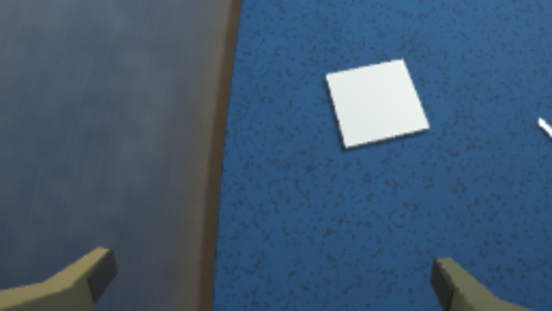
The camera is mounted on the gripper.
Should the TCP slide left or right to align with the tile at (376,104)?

right

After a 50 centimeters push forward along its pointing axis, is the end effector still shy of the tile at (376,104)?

no

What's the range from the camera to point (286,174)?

33 centimeters

